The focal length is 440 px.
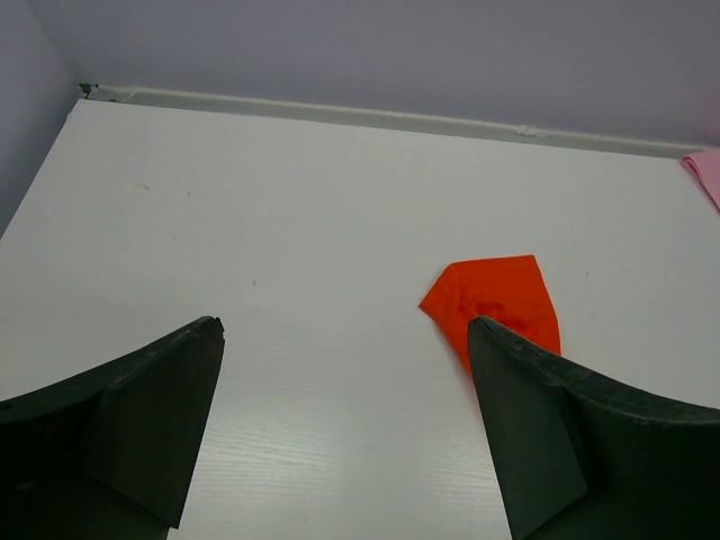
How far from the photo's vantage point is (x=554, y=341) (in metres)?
0.441

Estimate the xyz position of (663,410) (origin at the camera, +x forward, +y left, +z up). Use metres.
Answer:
(0.068, -0.047, -0.021)

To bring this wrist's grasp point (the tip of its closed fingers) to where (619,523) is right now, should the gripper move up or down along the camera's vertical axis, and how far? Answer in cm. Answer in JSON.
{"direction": "down", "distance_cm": 2.2}

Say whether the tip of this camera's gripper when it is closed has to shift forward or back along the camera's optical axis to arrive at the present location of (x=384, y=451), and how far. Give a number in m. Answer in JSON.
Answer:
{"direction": "forward", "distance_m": 0.239}

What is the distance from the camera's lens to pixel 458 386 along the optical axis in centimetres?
42.0

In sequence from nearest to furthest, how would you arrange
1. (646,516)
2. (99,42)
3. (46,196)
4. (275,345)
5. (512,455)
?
1. (646,516)
2. (512,455)
3. (275,345)
4. (46,196)
5. (99,42)

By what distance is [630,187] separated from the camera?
552mm

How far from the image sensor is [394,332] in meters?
0.443

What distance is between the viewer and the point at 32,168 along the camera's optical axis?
0.536 meters

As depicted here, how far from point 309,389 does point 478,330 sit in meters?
0.299

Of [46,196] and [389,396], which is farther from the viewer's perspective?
[46,196]

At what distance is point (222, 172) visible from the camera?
52.8 centimetres

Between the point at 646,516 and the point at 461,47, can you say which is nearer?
the point at 646,516

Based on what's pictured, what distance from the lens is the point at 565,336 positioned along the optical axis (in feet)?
1.480

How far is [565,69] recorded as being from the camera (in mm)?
526

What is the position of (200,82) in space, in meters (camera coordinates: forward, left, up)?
(0.592, 0.220, 0.262)

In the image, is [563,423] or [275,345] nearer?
[563,423]

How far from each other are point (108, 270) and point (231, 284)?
130 millimetres

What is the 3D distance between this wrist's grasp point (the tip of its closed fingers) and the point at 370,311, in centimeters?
30.4

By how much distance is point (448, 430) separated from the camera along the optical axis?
40.1cm

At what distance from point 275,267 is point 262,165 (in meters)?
0.144

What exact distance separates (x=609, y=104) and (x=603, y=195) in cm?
12.4

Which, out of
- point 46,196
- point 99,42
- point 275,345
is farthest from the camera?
point 99,42

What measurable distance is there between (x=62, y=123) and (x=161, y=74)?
0.147 m

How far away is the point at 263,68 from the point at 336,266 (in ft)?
0.947

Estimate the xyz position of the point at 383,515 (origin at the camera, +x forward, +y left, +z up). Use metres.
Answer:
(0.365, -0.017, -0.200)

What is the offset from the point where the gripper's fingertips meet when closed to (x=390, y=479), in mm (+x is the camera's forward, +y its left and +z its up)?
(229, -30, -159)
